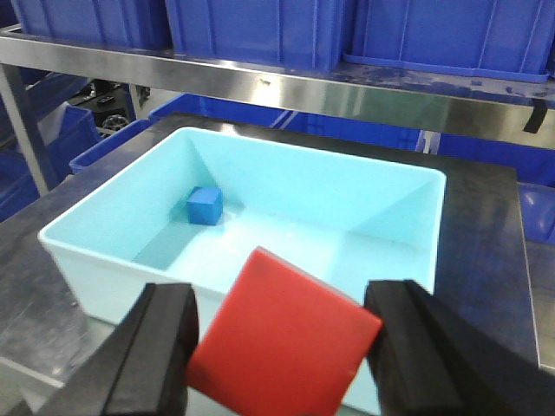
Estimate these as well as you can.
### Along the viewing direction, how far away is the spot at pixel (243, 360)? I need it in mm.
109 millimeters

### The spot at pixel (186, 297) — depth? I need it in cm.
10.6 centimeters

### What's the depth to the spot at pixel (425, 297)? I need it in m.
0.106 meters

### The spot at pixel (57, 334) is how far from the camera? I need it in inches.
15.6 inches

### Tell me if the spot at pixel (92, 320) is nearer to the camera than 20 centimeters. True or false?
false

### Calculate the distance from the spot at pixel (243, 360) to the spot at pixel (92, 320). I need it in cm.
35.2 centimeters

